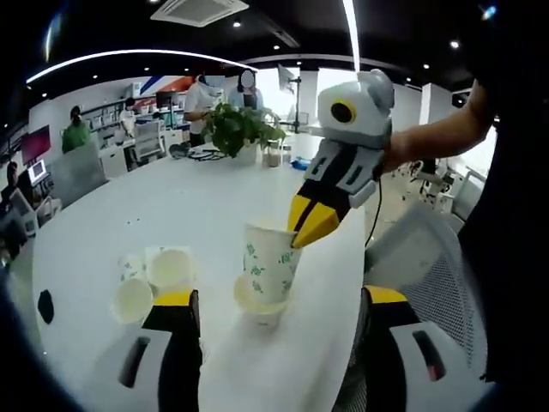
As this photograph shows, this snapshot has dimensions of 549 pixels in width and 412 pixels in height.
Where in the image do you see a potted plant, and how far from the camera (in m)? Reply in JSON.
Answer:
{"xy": [237, 127], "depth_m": 0.694}

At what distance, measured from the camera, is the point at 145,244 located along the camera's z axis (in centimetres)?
34.8

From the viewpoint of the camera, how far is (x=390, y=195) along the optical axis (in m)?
2.528

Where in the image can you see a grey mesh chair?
(430, 265)

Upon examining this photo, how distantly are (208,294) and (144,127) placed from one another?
297.1 centimetres

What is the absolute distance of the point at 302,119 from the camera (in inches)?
179.57

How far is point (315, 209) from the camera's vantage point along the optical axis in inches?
6.53

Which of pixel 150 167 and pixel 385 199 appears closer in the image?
pixel 150 167

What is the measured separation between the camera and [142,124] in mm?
1995

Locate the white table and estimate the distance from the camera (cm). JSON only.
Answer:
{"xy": [129, 206], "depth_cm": 48.4}

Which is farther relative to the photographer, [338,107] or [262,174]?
[262,174]

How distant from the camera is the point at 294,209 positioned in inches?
7.10

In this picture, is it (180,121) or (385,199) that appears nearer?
(385,199)

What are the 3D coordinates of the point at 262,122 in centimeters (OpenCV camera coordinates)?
(-7.4, -37.7, 76.1)

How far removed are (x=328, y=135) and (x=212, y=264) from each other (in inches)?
12.05

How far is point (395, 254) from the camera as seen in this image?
31.0 centimetres

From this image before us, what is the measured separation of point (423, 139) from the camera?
0.207m

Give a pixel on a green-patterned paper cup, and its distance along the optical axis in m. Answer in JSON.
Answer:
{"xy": [271, 257], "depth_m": 0.168}

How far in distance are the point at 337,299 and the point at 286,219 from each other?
0.259 meters

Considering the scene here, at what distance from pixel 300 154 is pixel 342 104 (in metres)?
0.989

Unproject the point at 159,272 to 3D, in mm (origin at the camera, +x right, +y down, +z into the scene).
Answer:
(-168, 93, 200)
